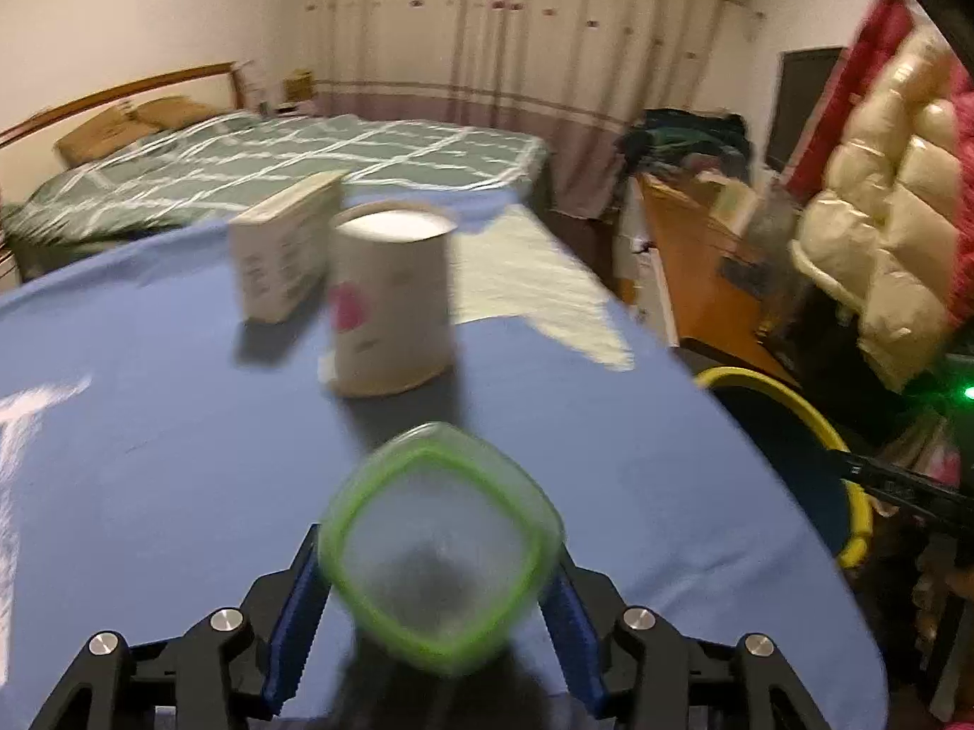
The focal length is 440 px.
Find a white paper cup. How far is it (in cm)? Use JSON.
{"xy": [388, 294], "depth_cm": 18.6}
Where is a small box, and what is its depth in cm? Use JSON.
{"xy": [278, 242], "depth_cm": 22.9}
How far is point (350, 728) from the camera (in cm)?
11.9
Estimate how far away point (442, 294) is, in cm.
20.4
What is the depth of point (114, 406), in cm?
20.6
